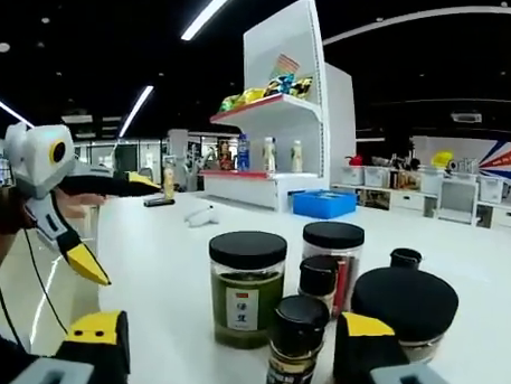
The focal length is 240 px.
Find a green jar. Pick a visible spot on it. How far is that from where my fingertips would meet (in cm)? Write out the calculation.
Where the fingertips would meet: pixel (252, 298), depth ≈ 12.8 cm
Green jar: pixel (247, 258), depth ≈ 21.6 cm
Forward = object depth - fingertip depth = 21.6 - 12.8 = 8.8 cm
Right of the fingertips ≈ 0.2 cm
Down from the fingertips ≈ -0.4 cm
Distance = sqrt(forward^2 + right^2 + down^2) = sqrt(8.8^2 + 0.2^2 + (-0.4)^2) = 8.8 cm
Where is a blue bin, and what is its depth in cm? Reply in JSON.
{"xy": [319, 204], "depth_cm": 88.7}
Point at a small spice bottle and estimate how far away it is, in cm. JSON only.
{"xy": [300, 324], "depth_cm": 12.7}
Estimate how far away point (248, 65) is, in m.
1.594
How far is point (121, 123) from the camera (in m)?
5.898
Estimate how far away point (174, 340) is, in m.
0.243
